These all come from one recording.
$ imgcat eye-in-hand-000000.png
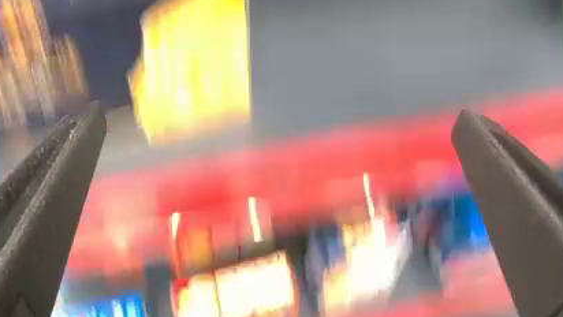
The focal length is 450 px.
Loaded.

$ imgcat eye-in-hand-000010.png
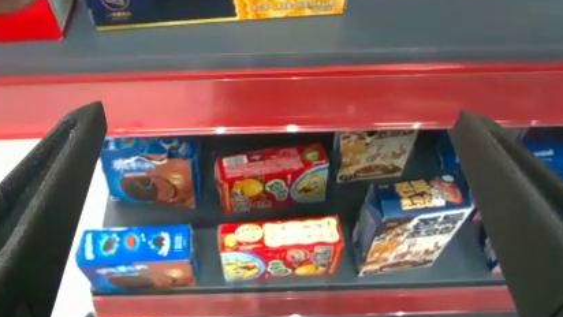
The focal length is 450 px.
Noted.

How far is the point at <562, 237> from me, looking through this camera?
0.088 m from the camera.
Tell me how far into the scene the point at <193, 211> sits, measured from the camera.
Roughly 0.623 m.
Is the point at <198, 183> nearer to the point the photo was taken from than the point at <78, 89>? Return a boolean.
false
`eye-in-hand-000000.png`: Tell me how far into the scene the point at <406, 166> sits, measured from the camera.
The point at <406, 166> sits about 0.292 m away.
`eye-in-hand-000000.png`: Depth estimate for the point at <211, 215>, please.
Approximately 0.271 m.
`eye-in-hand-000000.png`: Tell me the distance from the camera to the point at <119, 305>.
It's roughly 0.519 m from the lens.
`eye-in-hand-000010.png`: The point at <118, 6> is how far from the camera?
It's 0.249 m away.
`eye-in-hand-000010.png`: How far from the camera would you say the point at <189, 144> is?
Somewhere near 0.586 m.
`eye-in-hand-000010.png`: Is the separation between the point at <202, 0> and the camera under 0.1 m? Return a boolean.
false
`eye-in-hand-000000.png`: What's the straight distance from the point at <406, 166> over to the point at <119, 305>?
Looks like 0.392 m.
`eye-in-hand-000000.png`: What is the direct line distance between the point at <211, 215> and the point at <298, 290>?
My estimate is 0.342 m.
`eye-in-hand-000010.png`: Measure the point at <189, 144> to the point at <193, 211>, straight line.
My estimate is 0.100 m.
